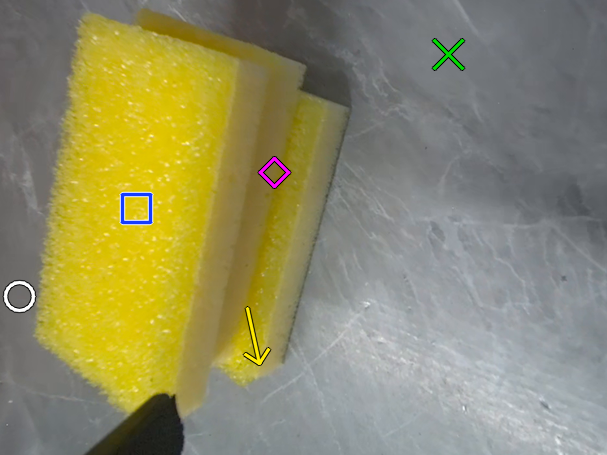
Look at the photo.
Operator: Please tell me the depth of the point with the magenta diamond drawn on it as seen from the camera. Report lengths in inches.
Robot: 6.6 inches.
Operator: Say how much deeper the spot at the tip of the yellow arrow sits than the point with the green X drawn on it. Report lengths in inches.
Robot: 2.0 inches.
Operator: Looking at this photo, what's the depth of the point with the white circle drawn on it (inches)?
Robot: 13.8 inches.
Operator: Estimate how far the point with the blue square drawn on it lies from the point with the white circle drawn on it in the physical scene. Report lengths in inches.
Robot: 9.5 inches.
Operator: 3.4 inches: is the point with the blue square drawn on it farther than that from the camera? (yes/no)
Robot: Yes.
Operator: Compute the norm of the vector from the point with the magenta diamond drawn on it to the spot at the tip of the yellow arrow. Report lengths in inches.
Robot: 3.1 inches.
